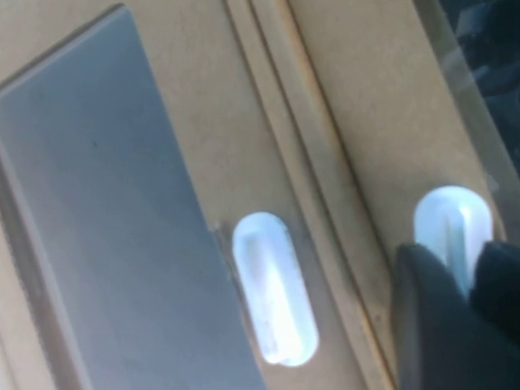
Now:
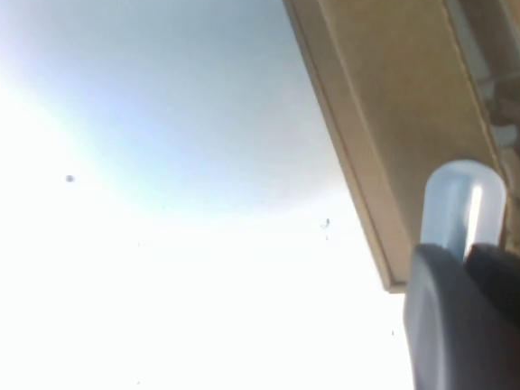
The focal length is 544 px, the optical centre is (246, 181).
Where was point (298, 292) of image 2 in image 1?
out of view
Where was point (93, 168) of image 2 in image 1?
out of view
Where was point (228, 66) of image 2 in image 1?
out of view
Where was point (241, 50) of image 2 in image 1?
out of view
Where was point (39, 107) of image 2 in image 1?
out of view
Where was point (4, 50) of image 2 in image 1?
out of view
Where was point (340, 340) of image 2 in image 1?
out of view
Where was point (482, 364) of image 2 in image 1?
on the gripper
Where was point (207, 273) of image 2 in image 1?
out of view
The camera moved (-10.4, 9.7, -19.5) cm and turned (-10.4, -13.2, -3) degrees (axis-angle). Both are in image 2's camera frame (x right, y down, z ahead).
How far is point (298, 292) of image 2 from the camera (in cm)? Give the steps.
In image 1: out of view, so can't triangulate
Estimated depth ≈ 34.6 cm
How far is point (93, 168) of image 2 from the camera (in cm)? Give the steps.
In image 1: out of view, so can't triangulate
Estimated depth ≈ 26.5 cm
